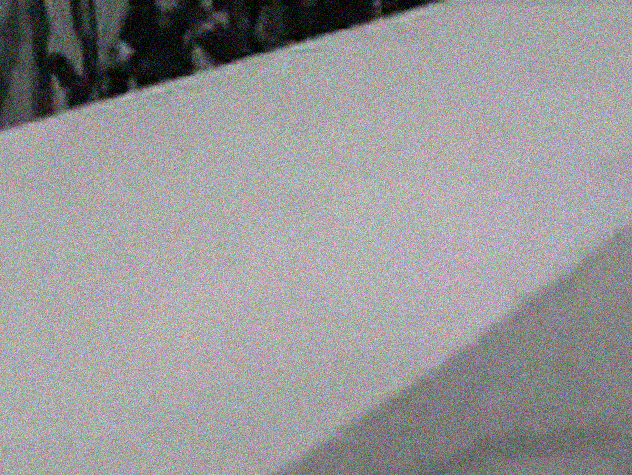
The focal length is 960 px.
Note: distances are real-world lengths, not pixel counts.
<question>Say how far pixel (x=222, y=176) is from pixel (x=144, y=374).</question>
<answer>Just about 21.8 centimetres.</answer>
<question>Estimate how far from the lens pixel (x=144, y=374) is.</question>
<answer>It's about 40.0 centimetres away.</answer>
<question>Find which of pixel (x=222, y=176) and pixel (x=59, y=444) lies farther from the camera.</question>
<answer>Pixel (x=222, y=176) is deeper.</answer>
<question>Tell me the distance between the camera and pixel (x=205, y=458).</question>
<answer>Approximately 35.1 centimetres.</answer>
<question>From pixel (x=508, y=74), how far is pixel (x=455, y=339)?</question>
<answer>That's roughly 38.4 centimetres.</answer>
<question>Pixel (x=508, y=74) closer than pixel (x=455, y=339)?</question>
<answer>nope</answer>
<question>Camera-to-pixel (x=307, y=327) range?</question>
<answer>It's 43.5 centimetres away.</answer>
